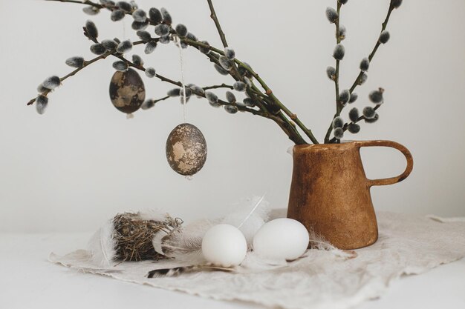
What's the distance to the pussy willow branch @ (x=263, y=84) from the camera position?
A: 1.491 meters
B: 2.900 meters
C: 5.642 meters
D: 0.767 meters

D

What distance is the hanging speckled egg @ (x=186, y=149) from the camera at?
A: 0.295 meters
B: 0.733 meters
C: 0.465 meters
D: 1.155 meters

B

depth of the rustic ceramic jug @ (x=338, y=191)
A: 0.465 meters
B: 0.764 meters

B

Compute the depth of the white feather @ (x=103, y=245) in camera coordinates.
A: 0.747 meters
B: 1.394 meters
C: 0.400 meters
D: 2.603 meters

A

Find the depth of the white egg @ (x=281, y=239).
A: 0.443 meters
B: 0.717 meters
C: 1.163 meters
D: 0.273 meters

B

